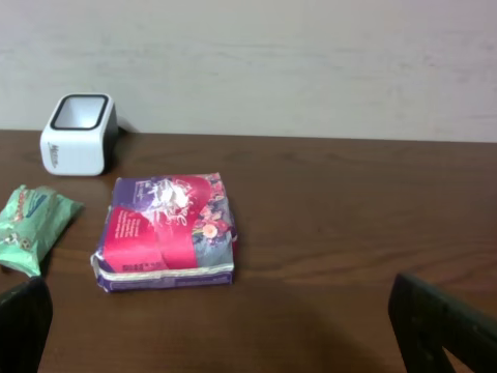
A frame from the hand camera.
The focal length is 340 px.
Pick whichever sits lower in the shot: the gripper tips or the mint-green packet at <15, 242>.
In the shot, the gripper tips appear lower than the mint-green packet at <15, 242>.
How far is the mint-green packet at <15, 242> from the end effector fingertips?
Looks like 285 millimeters.
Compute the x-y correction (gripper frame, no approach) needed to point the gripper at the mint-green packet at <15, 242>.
It's 187 millimeters to the left and 106 millimeters down.
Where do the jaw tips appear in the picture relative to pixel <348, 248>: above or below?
In the picture, the jaw tips are below pixel <348, 248>.
